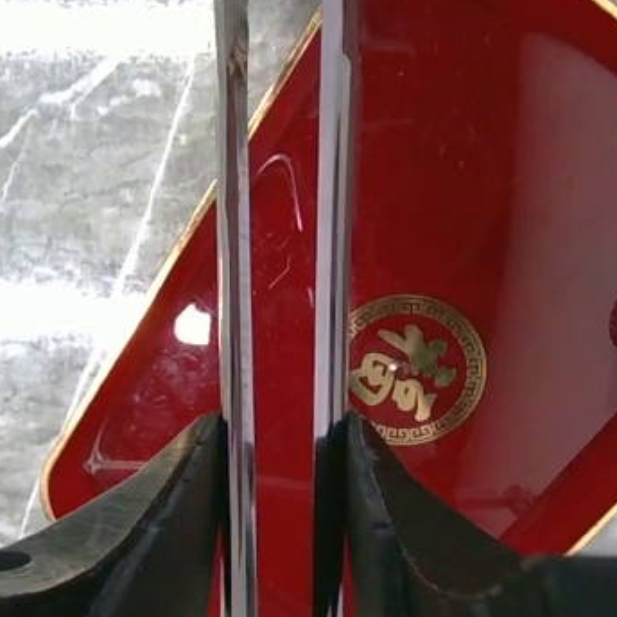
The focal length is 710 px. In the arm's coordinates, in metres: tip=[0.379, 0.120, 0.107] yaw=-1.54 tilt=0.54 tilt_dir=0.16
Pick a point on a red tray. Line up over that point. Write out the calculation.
Red tray: pixel (551, 158)
Spot straight below the gripper: (316, 306)
Offset right in the image ≈ 0.072 m
Offset up in the image ≈ 0.049 m
Image right, in the arm's axes = (cos(yaw), sin(yaw)) = (cos(-1.54), sin(-1.54)) = (0.031, -1.000)
Image up, in the arm's axes = (-sin(yaw), cos(yaw)) = (1.000, 0.031)
Move = offset right · image right + offset up · image up = 0.072 · (0.031, -1.000) + 0.049 · (1.000, 0.031) = (0.051, -0.070) m
Target = tip + move = (0.379, 0.120) + (0.051, -0.070) = (0.430, 0.050) m
Length of the move = √(0.051² + (-0.070)²) = 0.087 m
Lined up before moving (within 0.02 m)? 0.087 ≥ 0.02, so no
